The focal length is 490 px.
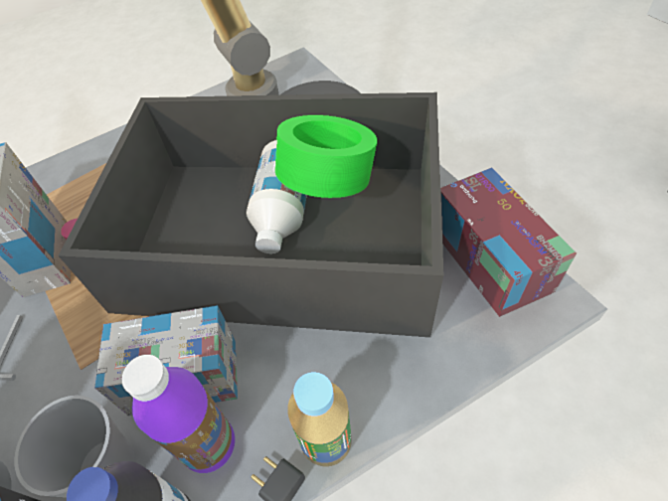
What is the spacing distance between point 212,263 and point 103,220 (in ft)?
0.573

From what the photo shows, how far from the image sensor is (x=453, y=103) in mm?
1778

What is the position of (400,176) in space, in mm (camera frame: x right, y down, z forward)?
(89, -101, 676)

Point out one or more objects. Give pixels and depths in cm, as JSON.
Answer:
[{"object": "box", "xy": [5, 219], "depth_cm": 49.9}, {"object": "plug", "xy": [280, 481], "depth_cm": 43.5}]

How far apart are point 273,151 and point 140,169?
0.579ft

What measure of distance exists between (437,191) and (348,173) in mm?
91

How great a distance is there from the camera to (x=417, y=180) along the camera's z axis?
2.197ft

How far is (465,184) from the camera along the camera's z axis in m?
0.565

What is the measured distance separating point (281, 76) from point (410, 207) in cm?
37.0

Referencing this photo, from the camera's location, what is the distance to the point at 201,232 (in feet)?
2.100

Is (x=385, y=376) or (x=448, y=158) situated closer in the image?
(x=385, y=376)

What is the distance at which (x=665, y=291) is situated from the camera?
4.231ft

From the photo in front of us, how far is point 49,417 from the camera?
42.3cm

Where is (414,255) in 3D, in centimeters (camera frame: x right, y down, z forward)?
(9.5, 0.6, 59.7)

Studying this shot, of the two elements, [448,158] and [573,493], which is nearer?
[573,493]

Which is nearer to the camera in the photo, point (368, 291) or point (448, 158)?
point (368, 291)

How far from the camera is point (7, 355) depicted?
21.71 inches

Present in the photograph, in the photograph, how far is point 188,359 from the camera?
449 mm
